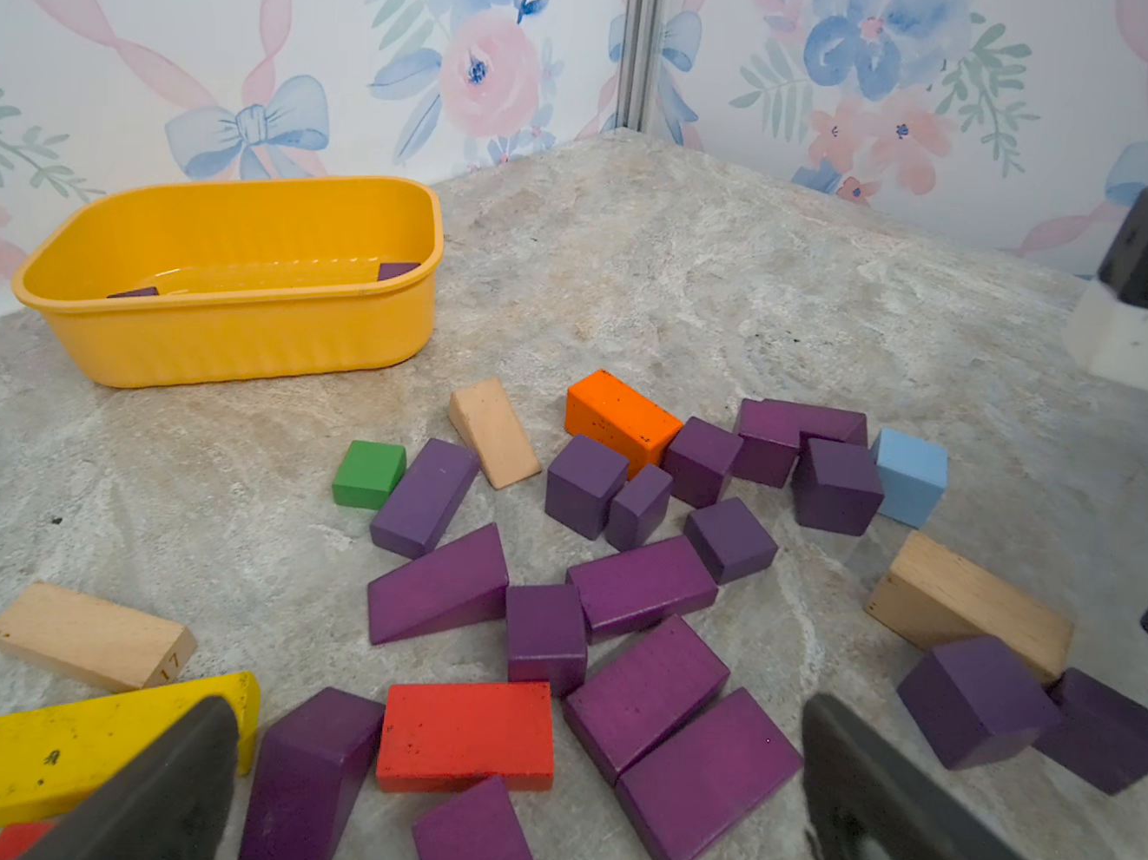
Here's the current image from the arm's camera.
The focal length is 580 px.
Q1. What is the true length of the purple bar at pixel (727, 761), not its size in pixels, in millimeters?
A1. 60 millimeters.

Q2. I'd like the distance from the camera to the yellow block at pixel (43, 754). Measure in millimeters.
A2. 197 millimeters.

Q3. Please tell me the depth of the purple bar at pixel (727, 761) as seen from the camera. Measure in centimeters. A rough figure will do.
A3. 20 centimeters.

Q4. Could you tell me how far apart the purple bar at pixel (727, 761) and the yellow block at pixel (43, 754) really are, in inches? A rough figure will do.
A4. 9 inches.

